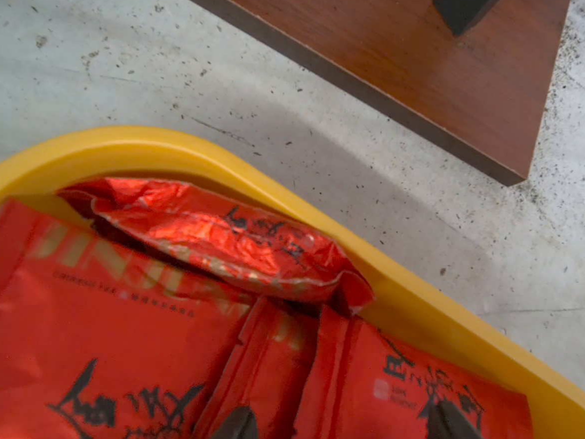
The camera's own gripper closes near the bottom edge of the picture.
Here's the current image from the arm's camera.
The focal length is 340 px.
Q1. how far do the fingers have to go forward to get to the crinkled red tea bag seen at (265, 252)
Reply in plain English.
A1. Looks like 0.024 metres.

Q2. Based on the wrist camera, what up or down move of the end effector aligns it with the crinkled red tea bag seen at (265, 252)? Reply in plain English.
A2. 0.038 metres up in the wrist view.

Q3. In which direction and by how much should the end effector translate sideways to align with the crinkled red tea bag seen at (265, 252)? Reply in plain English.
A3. Close to 0.023 metres to the left.

